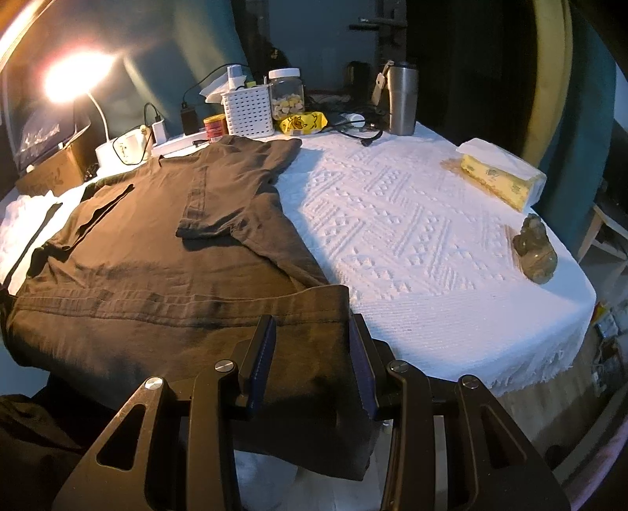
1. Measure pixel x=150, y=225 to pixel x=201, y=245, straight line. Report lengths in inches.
3.9
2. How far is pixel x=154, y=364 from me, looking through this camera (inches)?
4.8
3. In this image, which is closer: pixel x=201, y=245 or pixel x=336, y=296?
pixel x=336, y=296
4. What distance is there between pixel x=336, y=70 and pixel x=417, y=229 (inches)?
25.7
